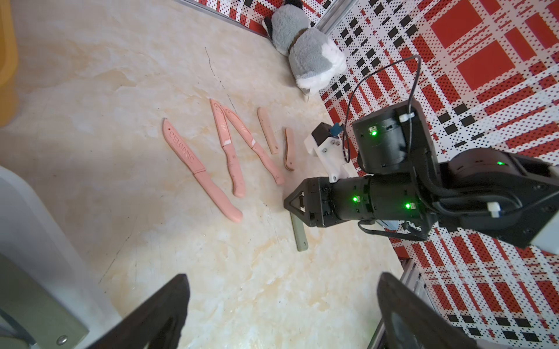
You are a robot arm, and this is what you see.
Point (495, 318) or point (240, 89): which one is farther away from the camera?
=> point (495, 318)
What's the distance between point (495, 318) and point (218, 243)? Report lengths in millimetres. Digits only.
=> 695
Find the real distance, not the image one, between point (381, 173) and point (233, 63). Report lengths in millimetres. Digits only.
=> 366
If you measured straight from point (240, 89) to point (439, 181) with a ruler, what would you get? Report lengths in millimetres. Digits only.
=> 362
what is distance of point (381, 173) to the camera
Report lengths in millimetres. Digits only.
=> 223
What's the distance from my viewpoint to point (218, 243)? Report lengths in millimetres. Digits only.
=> 262
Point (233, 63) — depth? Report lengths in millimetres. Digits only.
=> 420
